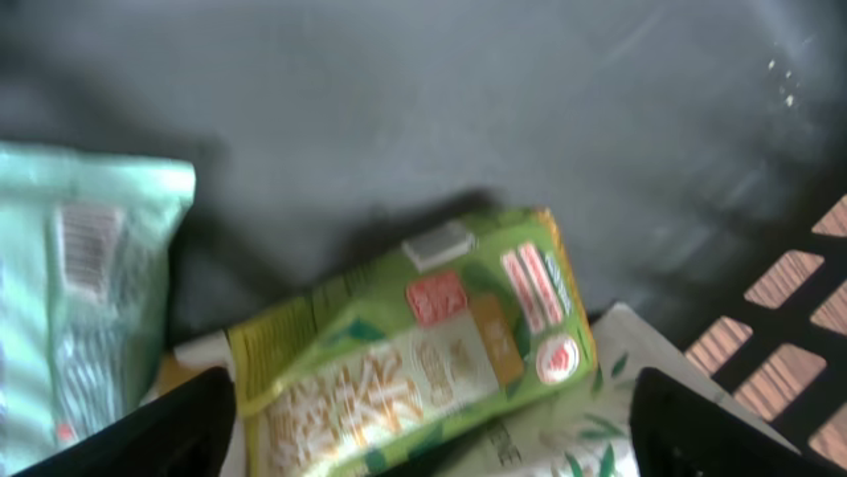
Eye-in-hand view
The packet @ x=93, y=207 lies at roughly 129 millimeters from the camera.
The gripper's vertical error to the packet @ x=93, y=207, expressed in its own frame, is 24 millimeters up.
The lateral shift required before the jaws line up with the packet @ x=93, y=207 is 100 millimeters to the left.
